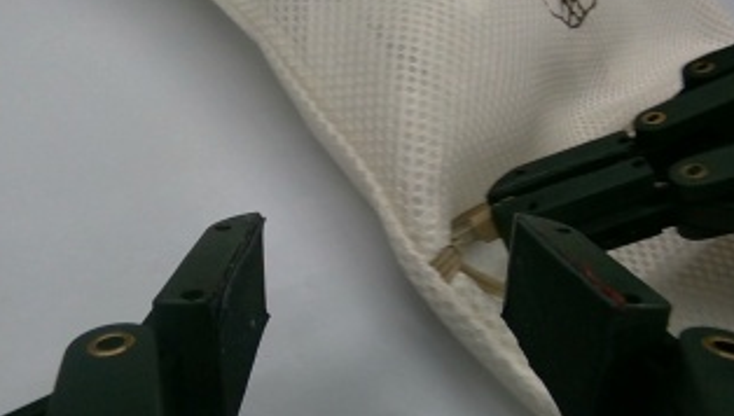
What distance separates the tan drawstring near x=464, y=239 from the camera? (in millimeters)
~155 mm
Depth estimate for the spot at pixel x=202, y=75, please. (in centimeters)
~23.7 cm
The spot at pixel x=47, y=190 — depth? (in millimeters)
~174 mm
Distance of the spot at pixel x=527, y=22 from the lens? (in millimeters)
~203 mm
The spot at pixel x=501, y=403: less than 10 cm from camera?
No
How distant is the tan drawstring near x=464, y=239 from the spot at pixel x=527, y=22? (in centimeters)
~10.0 cm
